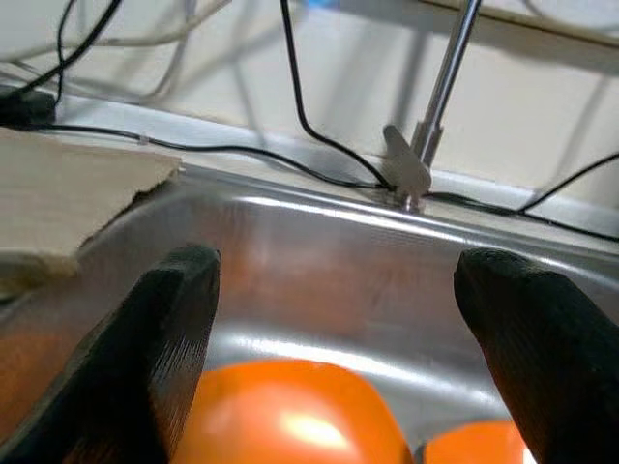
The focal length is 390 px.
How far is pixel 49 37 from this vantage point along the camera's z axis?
420 mm

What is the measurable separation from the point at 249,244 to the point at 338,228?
8.9 cm

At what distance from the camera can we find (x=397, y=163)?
0.375m

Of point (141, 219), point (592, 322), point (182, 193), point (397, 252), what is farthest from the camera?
point (397, 252)

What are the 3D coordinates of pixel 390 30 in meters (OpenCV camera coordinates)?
(0.086, -0.211, 0.412)

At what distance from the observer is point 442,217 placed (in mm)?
408

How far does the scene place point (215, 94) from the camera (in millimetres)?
444

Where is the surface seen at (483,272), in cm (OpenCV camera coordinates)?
(4.0, 1.0, 8.8)

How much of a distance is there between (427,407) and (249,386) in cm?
18.2

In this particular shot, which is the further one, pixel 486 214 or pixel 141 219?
pixel 486 214

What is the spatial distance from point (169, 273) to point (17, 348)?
0.162 meters

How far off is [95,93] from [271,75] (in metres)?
0.207

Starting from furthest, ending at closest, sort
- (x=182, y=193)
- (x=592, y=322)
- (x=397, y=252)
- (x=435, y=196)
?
1. (x=435, y=196)
2. (x=397, y=252)
3. (x=182, y=193)
4. (x=592, y=322)

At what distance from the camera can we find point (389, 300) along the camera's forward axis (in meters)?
0.408

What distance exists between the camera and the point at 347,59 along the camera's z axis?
1.393ft

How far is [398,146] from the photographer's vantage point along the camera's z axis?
363mm

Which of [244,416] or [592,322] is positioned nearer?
[592,322]

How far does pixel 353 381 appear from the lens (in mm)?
398

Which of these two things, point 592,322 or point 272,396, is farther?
point 272,396

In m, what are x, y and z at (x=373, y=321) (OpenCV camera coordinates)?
(0.069, 0.102, 0.416)

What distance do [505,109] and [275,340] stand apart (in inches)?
14.37

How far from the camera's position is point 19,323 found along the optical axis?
17.9 centimetres

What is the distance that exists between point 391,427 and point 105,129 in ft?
1.412
